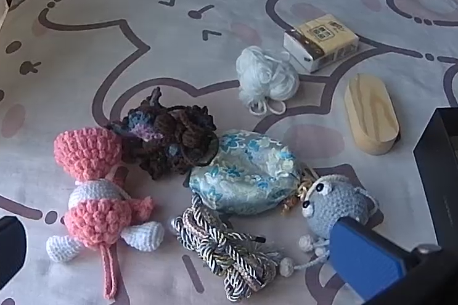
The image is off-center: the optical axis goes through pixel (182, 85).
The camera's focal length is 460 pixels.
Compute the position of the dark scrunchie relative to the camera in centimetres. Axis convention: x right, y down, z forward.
(-0.6, 1.9, 40.1)

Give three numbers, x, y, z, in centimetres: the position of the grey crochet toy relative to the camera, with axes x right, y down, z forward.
(13.1, 7.2, 34.9)

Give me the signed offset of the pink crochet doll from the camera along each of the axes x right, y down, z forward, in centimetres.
(-6.6, 6.7, 37.6)

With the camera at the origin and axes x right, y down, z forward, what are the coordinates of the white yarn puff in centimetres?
(8.9, -4.0, 45.3)

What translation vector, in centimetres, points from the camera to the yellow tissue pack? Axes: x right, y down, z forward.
(16.9, -8.4, 50.5)

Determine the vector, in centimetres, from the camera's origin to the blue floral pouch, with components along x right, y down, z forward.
(5.9, 5.2, 39.9)

